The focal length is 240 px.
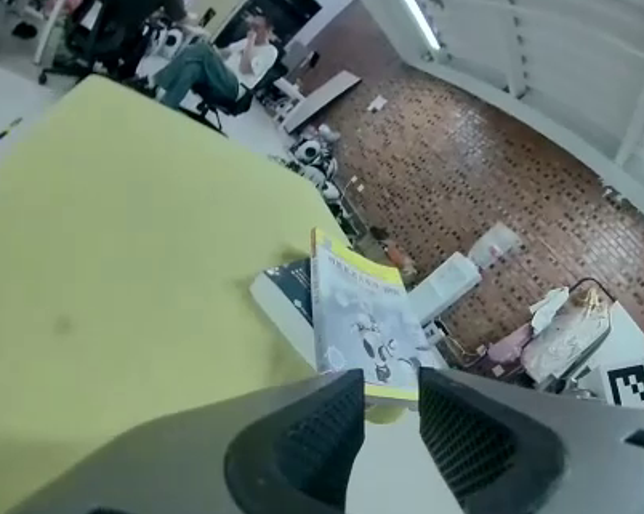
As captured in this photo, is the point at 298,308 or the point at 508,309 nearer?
the point at 298,308

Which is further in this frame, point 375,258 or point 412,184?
point 412,184

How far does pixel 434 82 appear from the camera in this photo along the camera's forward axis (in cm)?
294.8

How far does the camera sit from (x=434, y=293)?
2099mm

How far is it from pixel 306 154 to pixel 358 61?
2.810m

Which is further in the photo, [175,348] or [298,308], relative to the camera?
[298,308]

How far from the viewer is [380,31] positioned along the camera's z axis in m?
4.017

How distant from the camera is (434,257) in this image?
2457 mm

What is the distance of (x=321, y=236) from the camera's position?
383 mm

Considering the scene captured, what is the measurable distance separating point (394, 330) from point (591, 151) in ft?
9.974

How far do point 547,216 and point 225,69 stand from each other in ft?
10.194

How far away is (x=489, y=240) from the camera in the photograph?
190.9 centimetres

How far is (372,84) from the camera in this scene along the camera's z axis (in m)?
3.835

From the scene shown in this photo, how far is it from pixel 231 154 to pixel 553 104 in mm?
3490

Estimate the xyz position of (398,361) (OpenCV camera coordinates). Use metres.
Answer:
(0.089, 0.130, 0.274)

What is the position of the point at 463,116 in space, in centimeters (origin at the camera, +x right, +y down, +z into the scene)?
(175.6, -189.4, 252.6)

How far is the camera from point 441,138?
269.4 centimetres

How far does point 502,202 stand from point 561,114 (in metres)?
1.422

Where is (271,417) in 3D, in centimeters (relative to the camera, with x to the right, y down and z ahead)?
(-1.8, 5.1, 7.2)

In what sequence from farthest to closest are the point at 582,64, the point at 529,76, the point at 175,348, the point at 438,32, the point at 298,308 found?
the point at 438,32, the point at 529,76, the point at 582,64, the point at 298,308, the point at 175,348

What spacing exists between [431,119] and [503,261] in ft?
7.348

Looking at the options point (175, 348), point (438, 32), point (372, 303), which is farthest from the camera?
point (438, 32)

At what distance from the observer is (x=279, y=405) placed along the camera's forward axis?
78 mm
